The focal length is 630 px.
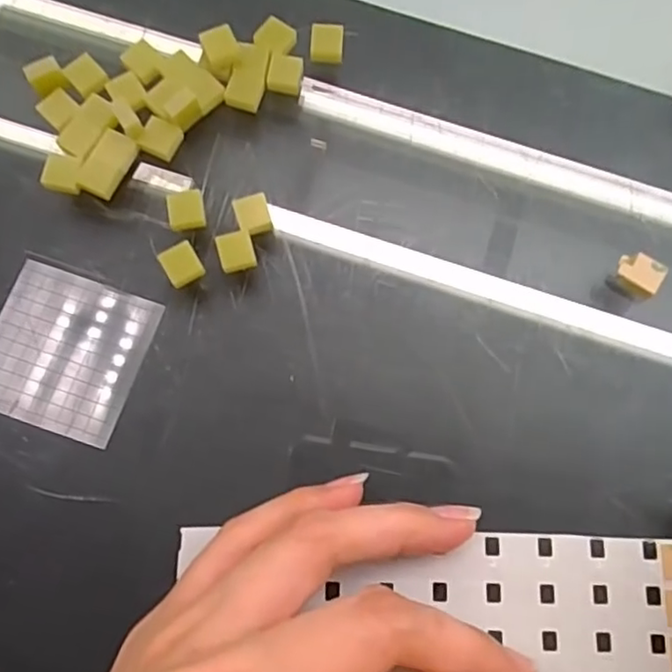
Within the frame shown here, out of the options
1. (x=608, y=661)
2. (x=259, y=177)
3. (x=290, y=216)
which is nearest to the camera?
(x=608, y=661)

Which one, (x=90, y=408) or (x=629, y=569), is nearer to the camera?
(x=629, y=569)

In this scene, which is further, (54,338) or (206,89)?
(54,338)

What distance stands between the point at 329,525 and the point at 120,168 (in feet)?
0.413

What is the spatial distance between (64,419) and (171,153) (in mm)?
2455

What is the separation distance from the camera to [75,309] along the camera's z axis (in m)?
2.372

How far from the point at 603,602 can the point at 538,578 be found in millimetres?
18

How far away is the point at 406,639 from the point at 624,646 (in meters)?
0.071

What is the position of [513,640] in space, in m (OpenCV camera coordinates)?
(0.047, 0.081, 0.166)

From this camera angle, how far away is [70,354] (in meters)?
2.407

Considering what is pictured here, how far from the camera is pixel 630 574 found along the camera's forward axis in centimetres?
17.1

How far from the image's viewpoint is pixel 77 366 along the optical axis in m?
2.410

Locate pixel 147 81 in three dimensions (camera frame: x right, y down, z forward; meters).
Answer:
(-0.061, -0.082, 0.201)

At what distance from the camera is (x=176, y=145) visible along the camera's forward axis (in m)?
0.196

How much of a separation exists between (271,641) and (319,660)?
11mm

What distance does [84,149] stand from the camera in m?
0.193

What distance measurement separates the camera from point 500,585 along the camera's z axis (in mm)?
170

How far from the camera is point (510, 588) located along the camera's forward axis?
0.556 ft

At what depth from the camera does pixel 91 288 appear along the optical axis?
2.346 m

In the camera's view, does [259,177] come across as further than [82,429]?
No

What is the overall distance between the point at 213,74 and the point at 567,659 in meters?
0.198

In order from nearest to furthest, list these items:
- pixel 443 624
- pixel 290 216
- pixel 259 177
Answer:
pixel 443 624, pixel 290 216, pixel 259 177

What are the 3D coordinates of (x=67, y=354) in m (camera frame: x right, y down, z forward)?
(-1.031, 0.073, 2.406)
